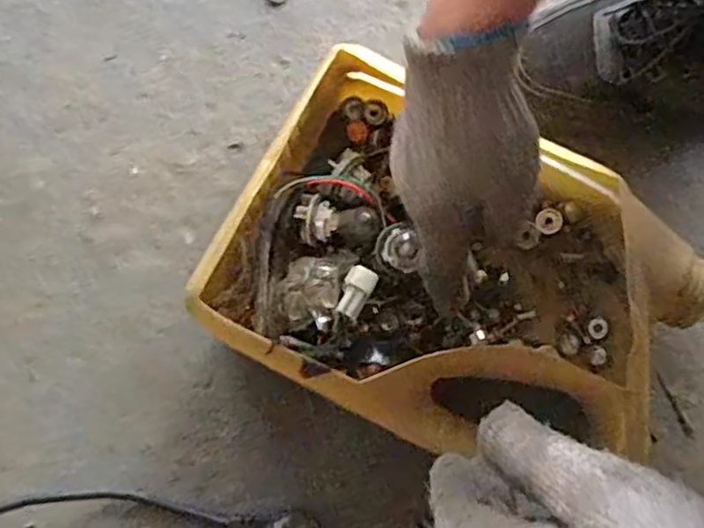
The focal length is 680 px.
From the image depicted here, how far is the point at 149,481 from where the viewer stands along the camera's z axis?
471 mm

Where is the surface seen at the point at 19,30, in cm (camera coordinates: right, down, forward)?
(-26.1, -18.4, 55.0)

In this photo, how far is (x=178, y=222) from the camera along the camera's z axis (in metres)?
0.508

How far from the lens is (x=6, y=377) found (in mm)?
495

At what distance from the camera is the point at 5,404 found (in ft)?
1.615

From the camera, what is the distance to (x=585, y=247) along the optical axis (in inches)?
18.54

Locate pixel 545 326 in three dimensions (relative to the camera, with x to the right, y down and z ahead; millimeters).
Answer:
(136, 44, 469)

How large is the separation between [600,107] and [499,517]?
30.4cm

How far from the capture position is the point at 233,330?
15.22 inches

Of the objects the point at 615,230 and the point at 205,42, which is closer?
the point at 615,230

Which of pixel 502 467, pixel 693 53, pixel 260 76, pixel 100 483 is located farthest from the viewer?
pixel 260 76

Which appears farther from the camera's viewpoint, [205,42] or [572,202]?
[205,42]

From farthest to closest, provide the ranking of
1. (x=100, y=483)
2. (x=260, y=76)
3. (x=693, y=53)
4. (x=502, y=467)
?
(x=260, y=76) → (x=100, y=483) → (x=693, y=53) → (x=502, y=467)

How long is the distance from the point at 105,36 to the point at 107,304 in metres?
0.214

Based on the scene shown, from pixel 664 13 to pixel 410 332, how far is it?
0.267 metres

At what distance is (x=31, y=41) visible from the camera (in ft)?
1.793

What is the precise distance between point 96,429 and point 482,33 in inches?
14.52

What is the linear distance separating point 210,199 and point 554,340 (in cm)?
27.0

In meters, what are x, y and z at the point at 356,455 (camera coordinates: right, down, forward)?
(0.003, 0.131, 0.463)

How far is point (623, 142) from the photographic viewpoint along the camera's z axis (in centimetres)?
47.6

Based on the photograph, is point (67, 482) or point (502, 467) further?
point (67, 482)

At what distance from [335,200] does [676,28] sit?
246 mm

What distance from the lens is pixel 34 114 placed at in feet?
1.756
